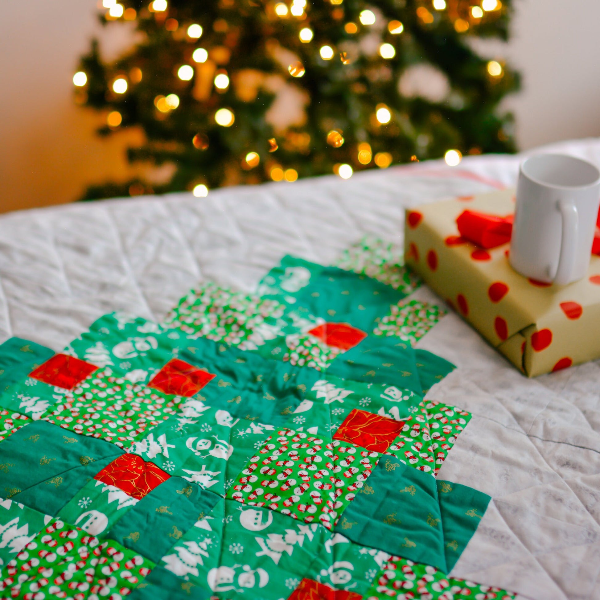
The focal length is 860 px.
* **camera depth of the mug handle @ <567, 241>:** 71.1 cm
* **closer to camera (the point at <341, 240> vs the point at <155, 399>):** the point at <155, 399>
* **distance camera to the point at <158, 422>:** 71.2 cm
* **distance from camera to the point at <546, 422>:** 69.1 cm
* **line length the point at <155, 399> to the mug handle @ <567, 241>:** 37.0 cm
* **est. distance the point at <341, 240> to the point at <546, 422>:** 34.1 cm
